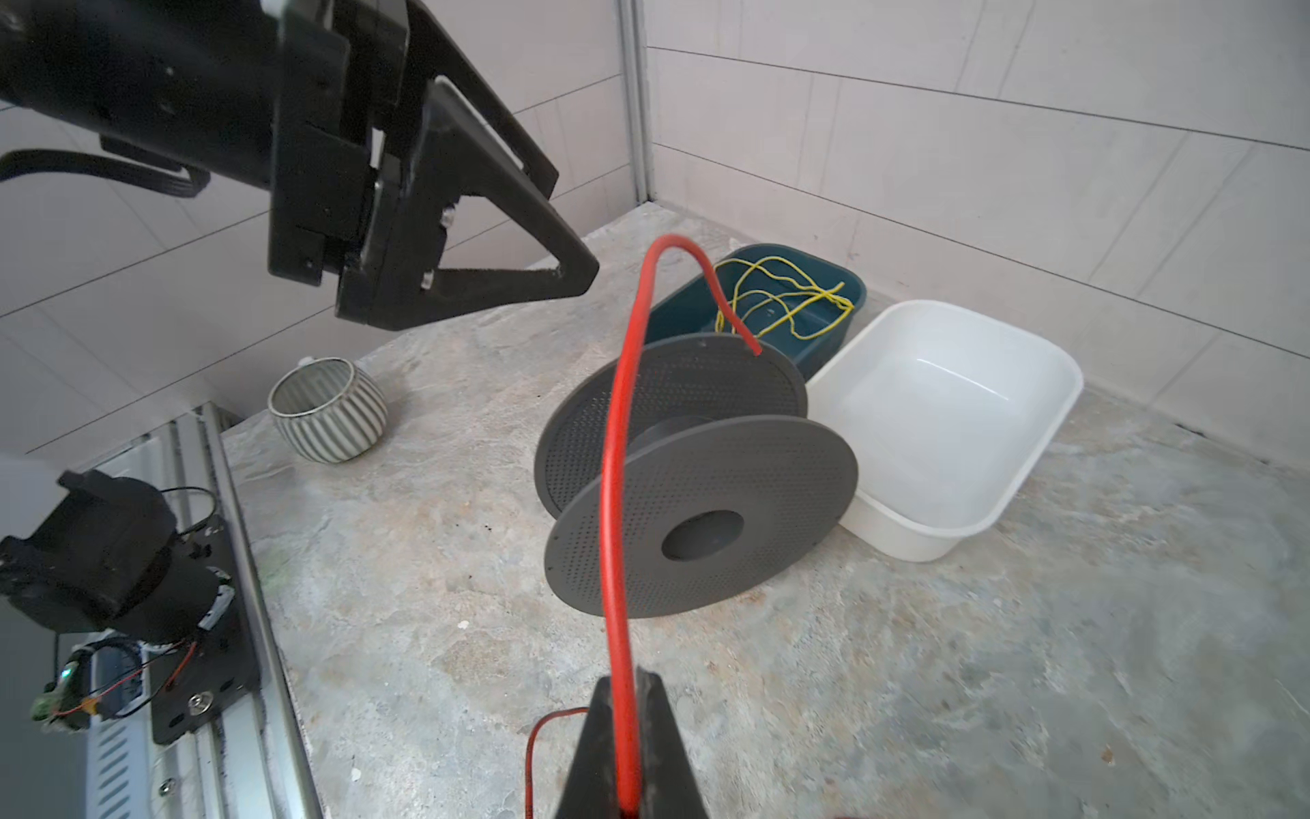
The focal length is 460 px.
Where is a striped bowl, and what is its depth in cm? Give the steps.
Position in the image: (338, 430)
Opposite edges: (293, 370), (364, 451)
Size in the image = √((364 − 293)² + (451 − 370)²) = 108 px
Actual size ≈ 11.3 cm
Depth = focal length × actual size ÷ size in the image = 460 × 11.3 ÷ 108 = 48.1 cm
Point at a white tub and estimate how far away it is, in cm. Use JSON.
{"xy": [948, 394], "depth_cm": 45.9}
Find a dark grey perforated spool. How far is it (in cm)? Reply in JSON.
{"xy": [766, 470], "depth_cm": 24.9}
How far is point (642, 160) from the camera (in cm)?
79.7
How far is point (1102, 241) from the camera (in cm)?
41.5
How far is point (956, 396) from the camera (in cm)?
45.6
